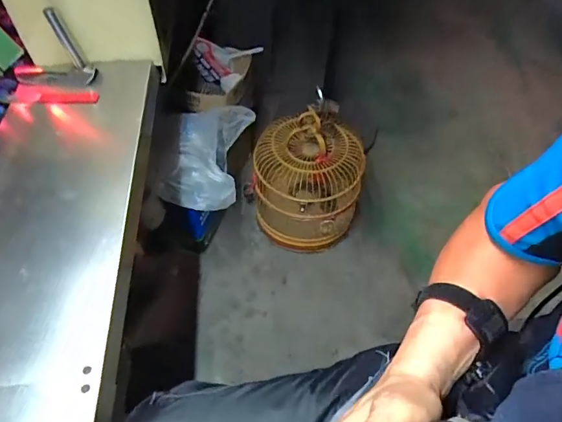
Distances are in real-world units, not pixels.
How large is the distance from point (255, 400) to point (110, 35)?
2.404ft

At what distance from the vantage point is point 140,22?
76.9cm

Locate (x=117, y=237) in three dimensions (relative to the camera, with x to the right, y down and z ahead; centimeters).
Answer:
(-22.6, 3.6, 58.1)

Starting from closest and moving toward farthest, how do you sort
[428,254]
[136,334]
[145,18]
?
1. [145,18]
2. [136,334]
3. [428,254]

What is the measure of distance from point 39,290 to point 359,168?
37.64 inches

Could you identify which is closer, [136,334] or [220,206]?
[220,206]

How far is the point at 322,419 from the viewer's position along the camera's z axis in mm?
408

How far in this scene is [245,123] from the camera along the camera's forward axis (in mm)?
1258

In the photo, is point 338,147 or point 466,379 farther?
point 338,147

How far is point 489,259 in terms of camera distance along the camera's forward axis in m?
0.362

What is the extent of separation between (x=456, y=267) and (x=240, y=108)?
94.0 centimetres

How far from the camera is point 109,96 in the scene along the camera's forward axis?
0.799m

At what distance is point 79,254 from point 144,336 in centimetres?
76.9

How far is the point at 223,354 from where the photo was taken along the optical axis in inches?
47.69

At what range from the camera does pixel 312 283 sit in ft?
4.717

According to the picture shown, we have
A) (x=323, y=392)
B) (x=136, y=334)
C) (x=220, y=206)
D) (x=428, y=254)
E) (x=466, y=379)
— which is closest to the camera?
(x=466, y=379)

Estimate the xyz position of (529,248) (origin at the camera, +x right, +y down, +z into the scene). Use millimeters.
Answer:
(196, 29, 333)

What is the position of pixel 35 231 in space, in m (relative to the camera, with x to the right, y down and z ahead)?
(-0.349, 0.029, 0.600)

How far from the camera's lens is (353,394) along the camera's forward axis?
42.7cm

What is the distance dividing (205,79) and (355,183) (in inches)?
28.90

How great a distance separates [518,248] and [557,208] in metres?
0.069

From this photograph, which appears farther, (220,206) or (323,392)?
(220,206)

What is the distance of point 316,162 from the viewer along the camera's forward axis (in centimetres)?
127.3
